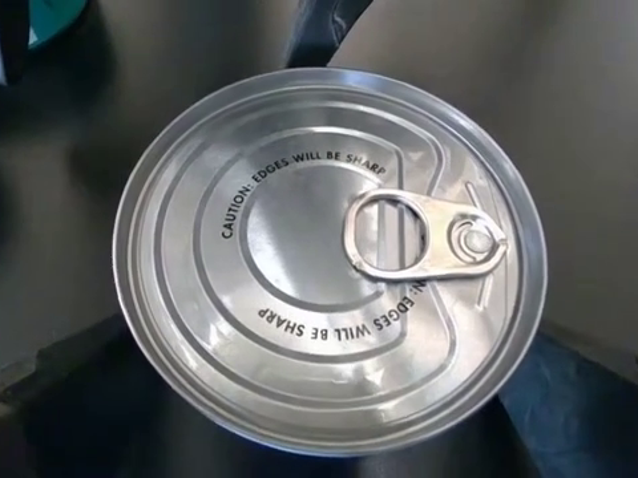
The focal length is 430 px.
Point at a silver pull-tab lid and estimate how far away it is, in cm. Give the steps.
Pixel: (331, 259)
Endpoints: (113, 262), (545, 262)
Apparent size = 545 − 113 = 432 px
True size ≈ 7.8 cm
Depth = focal length × true size / apparent size = 430 × 7.8 / 432 = 7.8 cm
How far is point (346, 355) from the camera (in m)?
0.07
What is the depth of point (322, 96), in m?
0.09
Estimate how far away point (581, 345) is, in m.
0.08
